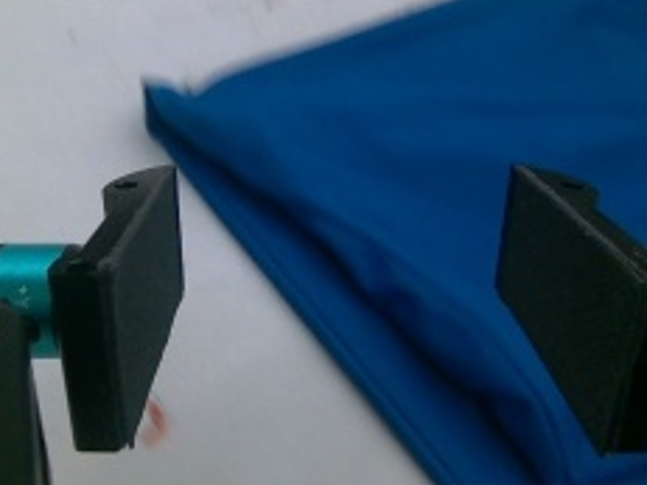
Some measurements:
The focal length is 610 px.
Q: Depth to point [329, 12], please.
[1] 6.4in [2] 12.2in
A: [2]
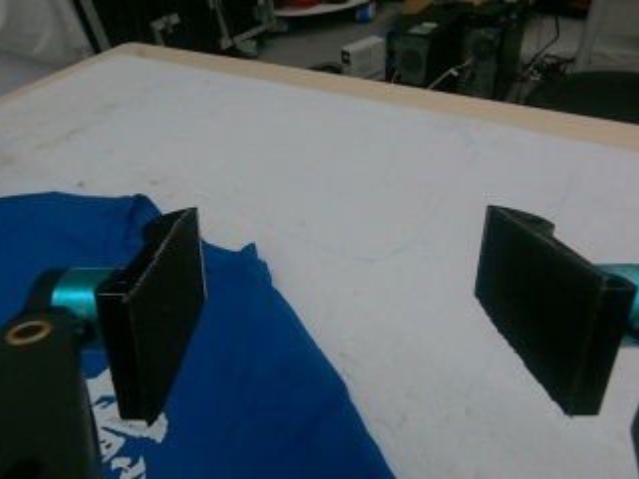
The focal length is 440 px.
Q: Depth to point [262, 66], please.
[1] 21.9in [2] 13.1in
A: [1]
